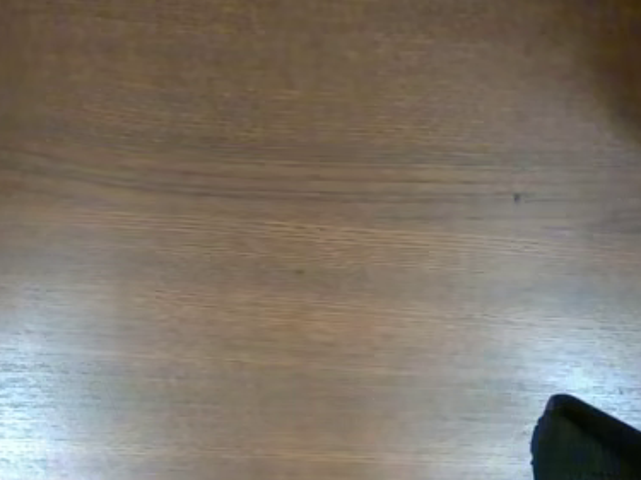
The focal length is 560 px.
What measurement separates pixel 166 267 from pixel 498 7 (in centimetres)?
22.6

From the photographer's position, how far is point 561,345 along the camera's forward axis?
35.3 cm

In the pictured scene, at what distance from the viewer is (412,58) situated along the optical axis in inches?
11.44

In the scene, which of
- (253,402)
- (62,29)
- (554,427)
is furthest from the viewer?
(253,402)

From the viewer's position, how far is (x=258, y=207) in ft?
1.025

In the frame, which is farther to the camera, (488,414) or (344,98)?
(488,414)

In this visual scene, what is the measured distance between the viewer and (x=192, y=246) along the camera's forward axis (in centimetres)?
31.8

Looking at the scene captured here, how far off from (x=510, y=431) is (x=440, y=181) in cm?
17.7

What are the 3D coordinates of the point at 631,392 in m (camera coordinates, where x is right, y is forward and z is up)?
(0.194, 0.367, -0.095)

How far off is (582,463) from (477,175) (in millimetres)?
240

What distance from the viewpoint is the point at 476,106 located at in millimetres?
301

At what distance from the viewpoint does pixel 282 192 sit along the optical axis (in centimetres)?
31.1

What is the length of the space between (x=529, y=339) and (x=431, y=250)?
8.6 cm

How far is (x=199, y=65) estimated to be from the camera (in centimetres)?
28.5

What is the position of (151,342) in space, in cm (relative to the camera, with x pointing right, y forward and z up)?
(-10.6, 33.8, -6.4)

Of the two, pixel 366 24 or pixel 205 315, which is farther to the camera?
pixel 205 315

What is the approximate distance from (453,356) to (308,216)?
0.128 meters

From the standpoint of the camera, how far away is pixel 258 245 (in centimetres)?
32.0

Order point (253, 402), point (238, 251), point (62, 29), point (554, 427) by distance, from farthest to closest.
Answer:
point (253, 402)
point (238, 251)
point (62, 29)
point (554, 427)

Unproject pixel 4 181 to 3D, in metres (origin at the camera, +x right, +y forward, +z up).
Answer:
(-0.180, 0.299, 0.033)

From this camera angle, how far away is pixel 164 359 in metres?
0.342

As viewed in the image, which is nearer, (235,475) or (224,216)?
(224,216)

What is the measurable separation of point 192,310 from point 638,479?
0.282m
